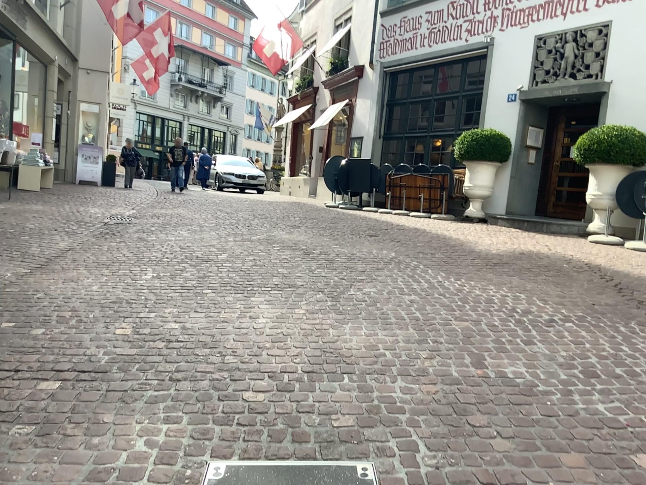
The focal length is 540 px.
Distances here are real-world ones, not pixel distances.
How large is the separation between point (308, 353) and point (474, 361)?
0.98 m

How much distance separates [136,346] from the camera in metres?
3.19

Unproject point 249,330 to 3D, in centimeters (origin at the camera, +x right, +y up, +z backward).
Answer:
(-44, -58, -351)

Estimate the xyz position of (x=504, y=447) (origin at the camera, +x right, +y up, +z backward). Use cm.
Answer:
(79, -86, -226)

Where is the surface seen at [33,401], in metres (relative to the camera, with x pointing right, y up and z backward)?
(-1.31, -0.73, -2.48)

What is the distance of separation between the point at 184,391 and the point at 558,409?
1.83m

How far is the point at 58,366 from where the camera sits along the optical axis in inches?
113

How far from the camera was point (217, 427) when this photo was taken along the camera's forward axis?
7.68 ft

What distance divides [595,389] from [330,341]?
4.92 ft

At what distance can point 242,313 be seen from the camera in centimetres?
387

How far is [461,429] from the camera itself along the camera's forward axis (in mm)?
2389

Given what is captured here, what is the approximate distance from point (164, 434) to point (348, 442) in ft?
2.55

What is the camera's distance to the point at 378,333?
3.55m

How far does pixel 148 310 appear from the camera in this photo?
12.7 ft

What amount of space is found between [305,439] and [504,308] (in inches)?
97.7

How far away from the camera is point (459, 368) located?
9.94 feet

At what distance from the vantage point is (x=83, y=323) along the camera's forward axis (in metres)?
3.56
